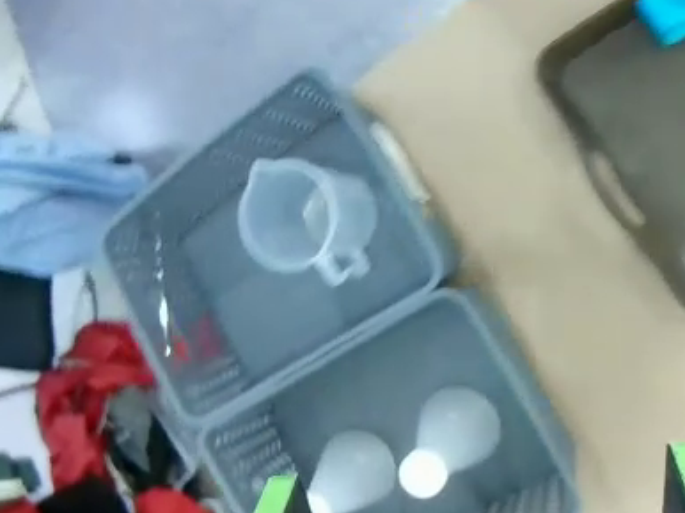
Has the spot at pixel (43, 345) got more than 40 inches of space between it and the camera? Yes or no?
Yes
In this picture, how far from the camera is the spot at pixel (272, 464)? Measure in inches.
26.2 inches
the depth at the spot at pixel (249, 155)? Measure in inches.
25.5 inches
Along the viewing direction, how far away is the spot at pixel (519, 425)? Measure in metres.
0.602 metres
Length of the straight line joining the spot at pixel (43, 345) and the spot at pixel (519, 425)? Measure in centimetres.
137.8 centimetres
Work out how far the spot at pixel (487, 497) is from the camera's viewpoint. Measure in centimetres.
61.7 centimetres
